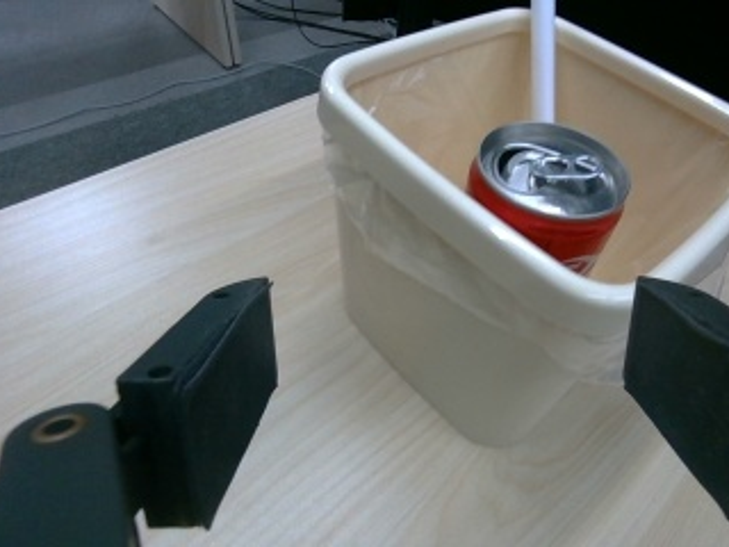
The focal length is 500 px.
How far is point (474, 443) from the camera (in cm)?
26.6
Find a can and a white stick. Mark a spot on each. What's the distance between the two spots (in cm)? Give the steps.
Can: pixel (547, 176), depth ≈ 17.2 cm
White stick: pixel (543, 96), depth ≈ 25.9 cm
Difference across the image ≈ 6.3 cm
Depth difference = 25.9 - 17.2 = 8.7 cm
Total distance = sqrt(difference across the image^2 + depth difference^2) = sqrt(6.3^2 + 8.7^2) = 10.7 cm
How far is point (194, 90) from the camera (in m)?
1.521
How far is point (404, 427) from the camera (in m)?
0.268
